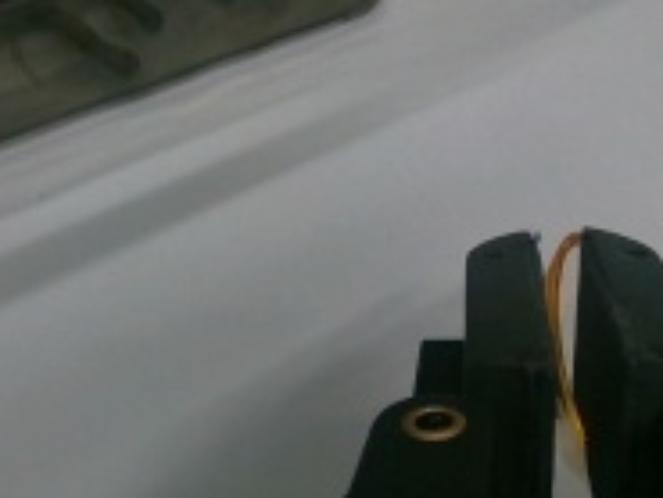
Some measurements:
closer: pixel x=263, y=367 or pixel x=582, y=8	pixel x=263, y=367
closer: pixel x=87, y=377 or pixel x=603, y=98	pixel x=87, y=377
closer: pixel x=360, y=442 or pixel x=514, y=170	pixel x=360, y=442
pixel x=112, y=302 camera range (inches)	5.8
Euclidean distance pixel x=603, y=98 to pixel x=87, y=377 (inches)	5.0
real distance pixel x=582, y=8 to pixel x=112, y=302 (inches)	5.4
